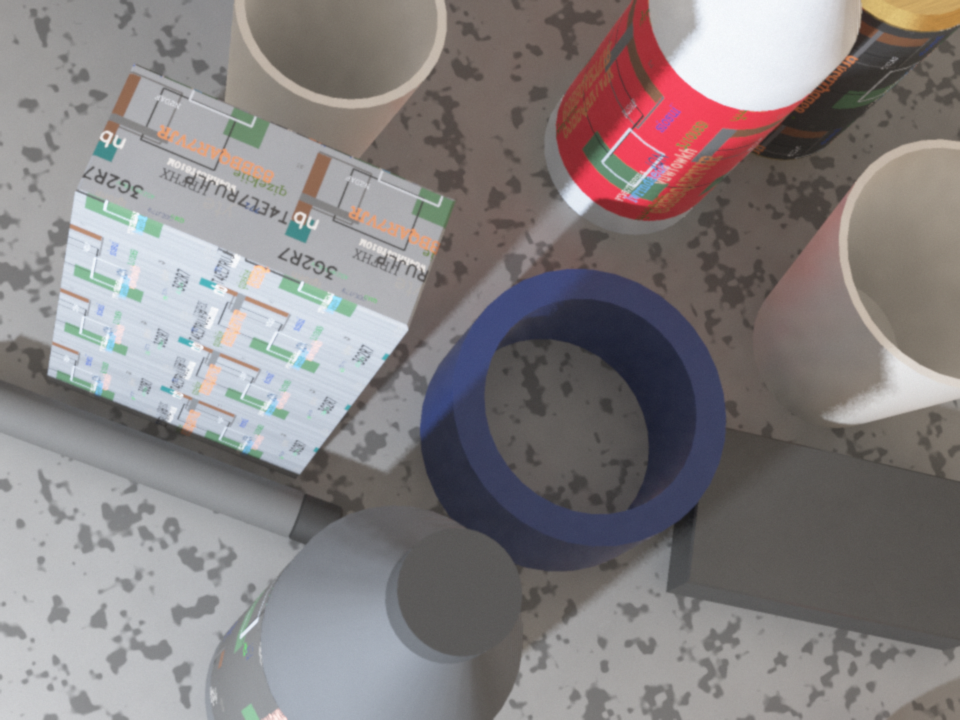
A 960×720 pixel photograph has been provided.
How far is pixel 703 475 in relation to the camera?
626 millimetres

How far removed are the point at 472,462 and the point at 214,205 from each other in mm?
167

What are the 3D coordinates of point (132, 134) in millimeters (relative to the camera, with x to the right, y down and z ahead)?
(-89, -58, 470)

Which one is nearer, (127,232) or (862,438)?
(127,232)

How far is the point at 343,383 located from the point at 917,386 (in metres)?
0.201

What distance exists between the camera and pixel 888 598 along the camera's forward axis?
2.166ft

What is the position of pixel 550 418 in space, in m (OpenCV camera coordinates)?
(0.026, 0.021, 0.669)

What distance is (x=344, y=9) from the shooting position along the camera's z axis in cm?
62.3

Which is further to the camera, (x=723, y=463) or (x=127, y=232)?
(x=723, y=463)

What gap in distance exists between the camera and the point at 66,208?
0.644m

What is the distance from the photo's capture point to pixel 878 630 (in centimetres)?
66.8

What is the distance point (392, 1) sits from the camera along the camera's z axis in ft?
1.985

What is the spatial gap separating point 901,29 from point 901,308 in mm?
129

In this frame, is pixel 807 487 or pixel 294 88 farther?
pixel 807 487

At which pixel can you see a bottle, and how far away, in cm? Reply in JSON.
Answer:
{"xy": [377, 627], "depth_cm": 44.3}

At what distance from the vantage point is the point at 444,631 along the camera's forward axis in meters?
0.421

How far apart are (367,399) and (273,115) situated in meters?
0.118

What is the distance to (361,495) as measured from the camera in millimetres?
642
